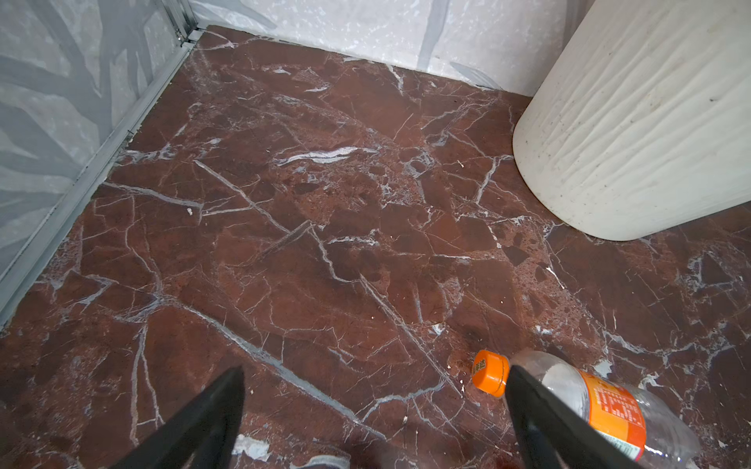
For a narrow frame that holds only half the photo, right or left, which half should go in so the orange-capped bottle located at (629, 416) is included?
Right.
Relative to the orange-capped bottle located at (629, 416), is steering to the left a move away from or toward it?
Away from.
